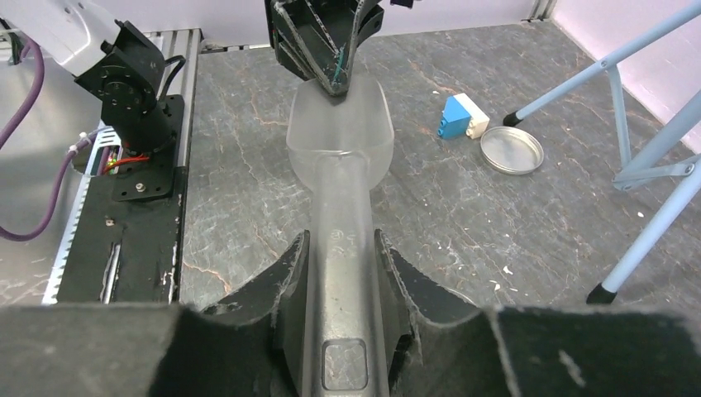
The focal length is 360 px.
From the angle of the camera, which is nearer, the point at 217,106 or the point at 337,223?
the point at 337,223

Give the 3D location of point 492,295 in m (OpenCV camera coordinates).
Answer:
(0.151, 0.101, 0.374)

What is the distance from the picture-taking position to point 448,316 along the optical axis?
0.225ft

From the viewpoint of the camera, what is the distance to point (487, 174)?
1.556ft

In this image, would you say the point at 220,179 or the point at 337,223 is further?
the point at 220,179

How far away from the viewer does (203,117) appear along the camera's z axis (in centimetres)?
53.2

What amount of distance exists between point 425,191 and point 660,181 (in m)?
0.321

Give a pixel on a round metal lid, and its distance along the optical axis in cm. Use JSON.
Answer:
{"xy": [512, 150], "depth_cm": 49.6}

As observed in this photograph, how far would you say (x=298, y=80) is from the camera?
59.2 centimetres

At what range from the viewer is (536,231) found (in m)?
0.422

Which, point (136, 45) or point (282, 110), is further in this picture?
point (282, 110)

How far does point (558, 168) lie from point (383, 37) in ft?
1.292

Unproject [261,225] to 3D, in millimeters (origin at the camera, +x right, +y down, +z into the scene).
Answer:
(-103, 30, 421)

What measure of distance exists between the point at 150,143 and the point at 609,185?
60.2 centimetres

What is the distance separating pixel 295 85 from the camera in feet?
1.913

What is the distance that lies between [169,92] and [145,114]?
16.5cm

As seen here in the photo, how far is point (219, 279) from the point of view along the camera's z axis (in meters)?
0.379

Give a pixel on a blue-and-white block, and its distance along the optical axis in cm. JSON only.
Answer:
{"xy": [462, 116], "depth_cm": 49.7}

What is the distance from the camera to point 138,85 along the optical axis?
388 millimetres
